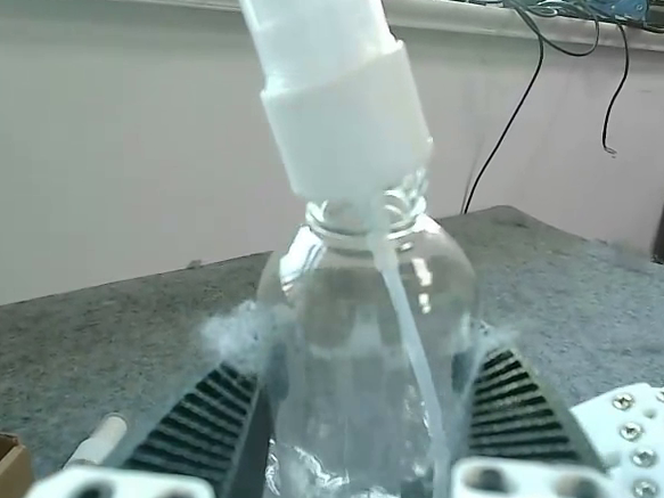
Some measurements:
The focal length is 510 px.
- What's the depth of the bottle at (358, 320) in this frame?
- 10.1cm.
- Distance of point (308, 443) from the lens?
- 11.2cm.
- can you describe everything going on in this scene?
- a clear spray bottle with a white top and a thin tube inside is held between two black ridged gripper fingers. behind it is a speckled grey surface against a pale wall, with some dark cables hanging down at the upper right. there's also a whitish cylindrical thing and the corner of a brown box at the lower left, plus a white part with screws at the lower right.
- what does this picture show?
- a gripper with black ridged fingers holding a clear spray bottle with a white top over a grey surface.
